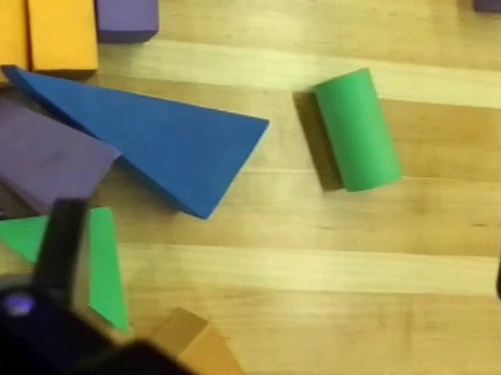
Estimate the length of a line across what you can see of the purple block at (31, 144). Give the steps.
Real span ~ 4.3 cm
Edge pixels: (3, 186), (51, 116)
Apparent span = sqrt((51 - 3)**2 + (186 - 116)**2) = 85 px
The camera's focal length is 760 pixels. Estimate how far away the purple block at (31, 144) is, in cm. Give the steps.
Distance = focal length * real span / apparent span = 760 * 4.3 / 85 = 38.4 cm
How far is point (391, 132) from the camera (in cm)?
52.4
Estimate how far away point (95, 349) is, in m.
0.103
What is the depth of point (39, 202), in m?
0.348
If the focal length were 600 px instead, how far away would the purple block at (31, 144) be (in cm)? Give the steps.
Distance = focal length * real span / apparent span = 600 * 4.3 / 85 = 30.4 cm
